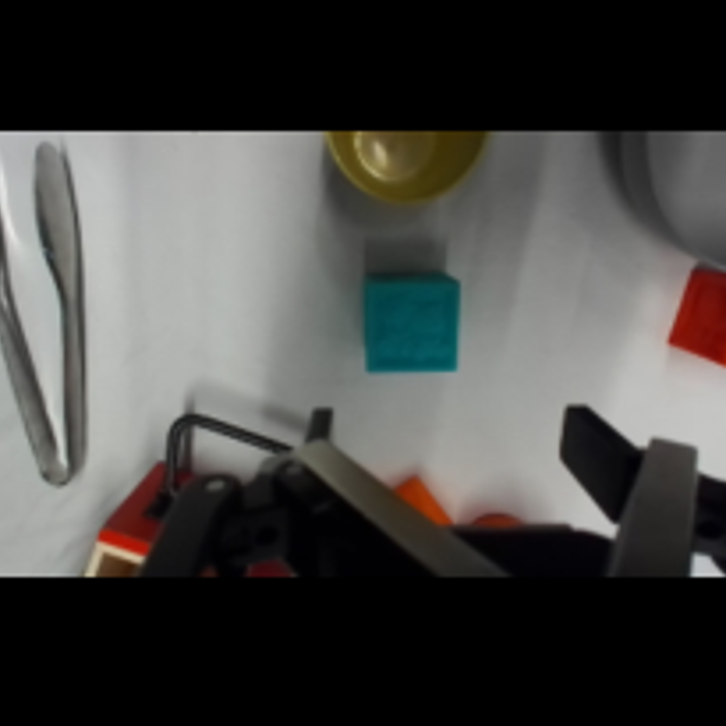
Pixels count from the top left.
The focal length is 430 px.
Is point (490, 430) less than 800 millimeters out from the lens? Return a boolean. true
What depth would a depth sensor at the camera report for point (724, 391)? 330 millimeters
Say the depth of point (685, 175). 278 millimeters
Quick sanity check: point (536, 398) more than 220 millimeters out from the camera? Return a boolean. true
What is the depth value of point (702, 327)? 288 millimeters
How far back from the lens is point (292, 217)? 285 millimeters
